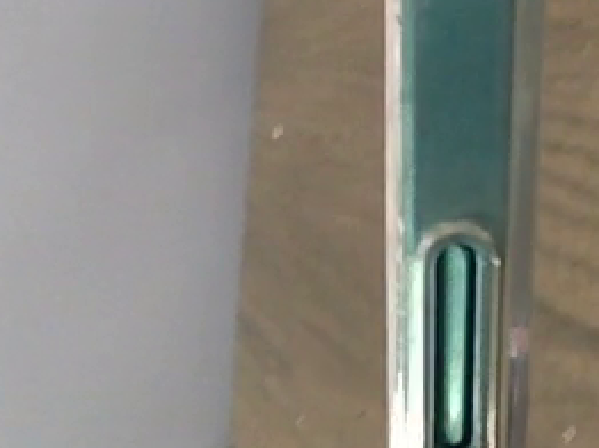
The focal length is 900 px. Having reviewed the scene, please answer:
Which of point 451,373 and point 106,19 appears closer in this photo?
point 451,373

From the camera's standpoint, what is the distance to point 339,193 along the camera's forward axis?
15.95 inches

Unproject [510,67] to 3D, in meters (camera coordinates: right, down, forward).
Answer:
(0.016, -0.012, 0.066)

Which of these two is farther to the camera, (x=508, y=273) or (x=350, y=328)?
(x=350, y=328)

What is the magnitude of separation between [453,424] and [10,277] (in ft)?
1.809

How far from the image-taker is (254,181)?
0.535 meters

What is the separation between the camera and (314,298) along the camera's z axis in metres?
0.431

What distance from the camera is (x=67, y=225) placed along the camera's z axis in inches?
23.30

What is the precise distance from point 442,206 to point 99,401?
0.584 metres

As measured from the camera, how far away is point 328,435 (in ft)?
1.342

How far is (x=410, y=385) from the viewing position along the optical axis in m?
0.071

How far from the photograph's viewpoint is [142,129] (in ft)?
1.947

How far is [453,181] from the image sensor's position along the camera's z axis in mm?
68

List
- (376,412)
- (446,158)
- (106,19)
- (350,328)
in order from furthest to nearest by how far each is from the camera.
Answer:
(106,19), (350,328), (376,412), (446,158)

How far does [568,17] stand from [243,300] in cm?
34.2

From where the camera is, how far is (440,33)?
2.61 inches

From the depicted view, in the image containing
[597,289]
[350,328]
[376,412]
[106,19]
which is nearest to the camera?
[597,289]

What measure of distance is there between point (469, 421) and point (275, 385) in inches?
16.65

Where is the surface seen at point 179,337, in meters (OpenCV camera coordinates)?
(-0.080, 0.078, 0.628)

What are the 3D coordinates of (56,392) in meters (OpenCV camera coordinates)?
(-0.158, 0.112, 0.612)

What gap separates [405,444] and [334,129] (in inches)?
13.66

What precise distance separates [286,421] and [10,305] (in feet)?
0.719
